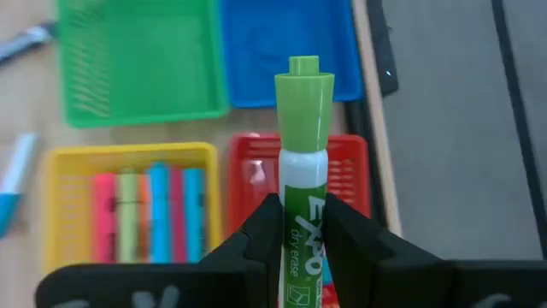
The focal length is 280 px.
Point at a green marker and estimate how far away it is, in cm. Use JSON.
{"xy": [304, 86], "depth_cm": 7.9}
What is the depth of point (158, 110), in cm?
25.4
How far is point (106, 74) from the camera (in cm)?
24.4
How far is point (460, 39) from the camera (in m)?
1.397
